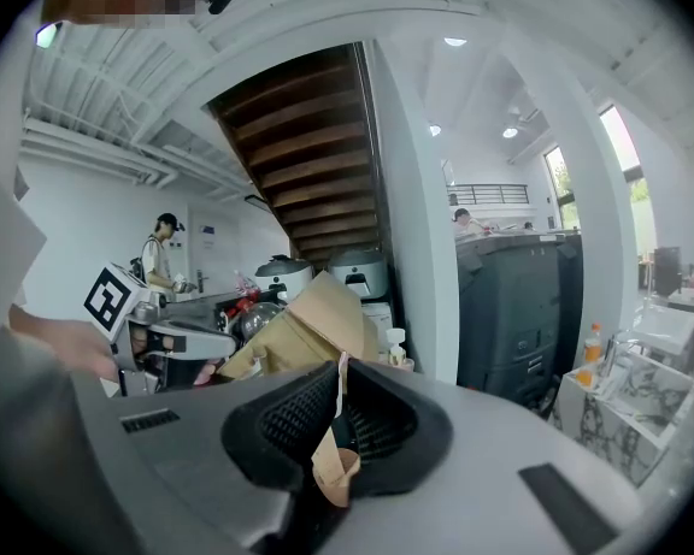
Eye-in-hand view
what is distance of point (x=394, y=238) to the camera
Tell me briefly. Answer: It's roughly 2.1 m from the lens.
what is distance of point (x=366, y=284) to the camera
Tell me briefly. Answer: It's roughly 1.5 m from the lens.
what is distance of point (x=281, y=183) to the camera
Tell me briefly. Answer: It's roughly 1.7 m from the lens.
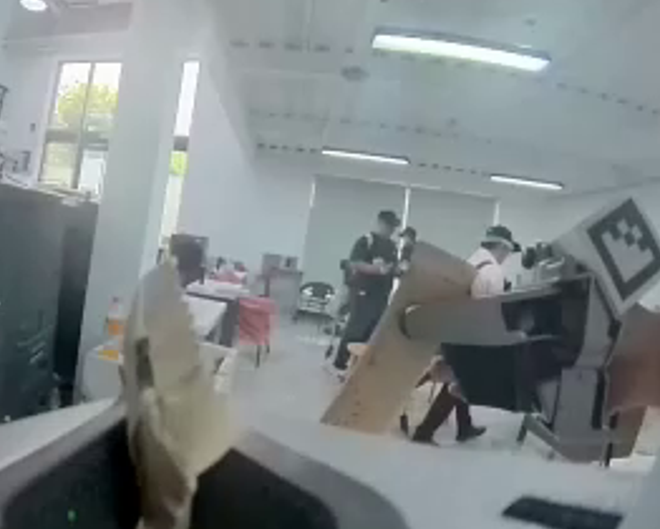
what is distance of point (x=1, y=356) to the camera
Tell me briefly. Answer: It's roughly 0.9 m from the lens.
what is distance of point (x=452, y=144) to the camera
Tell me briefly. Answer: It's roughly 5.2 m from the lens.
what is distance of point (x=258, y=356) to the camera
Tell me briefly. Answer: It's roughly 3.9 m from the lens.
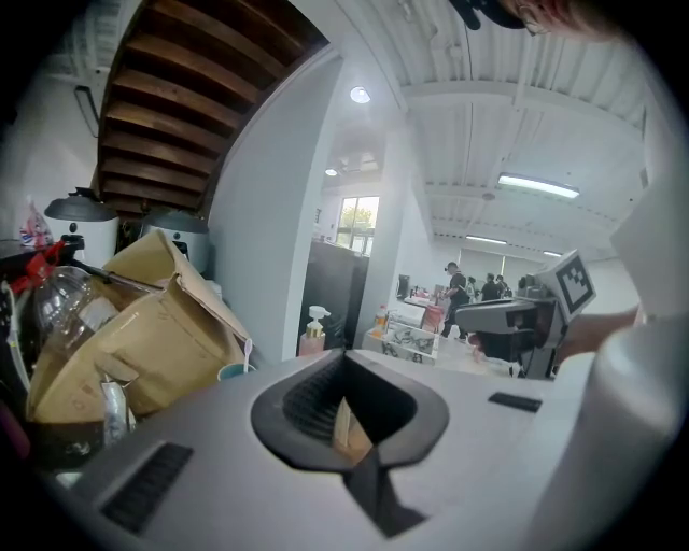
what is distance of point (x=450, y=137) to the camera
Tell me briefly. Answer: It's roughly 1.4 m from the lens.
what is distance of point (x=435, y=329) to the camera
Tell me briefly. Answer: It's roughly 3.1 m from the lens.
what is distance of point (x=202, y=237) to the camera
Tell me briefly. Answer: It's roughly 1.0 m from the lens.
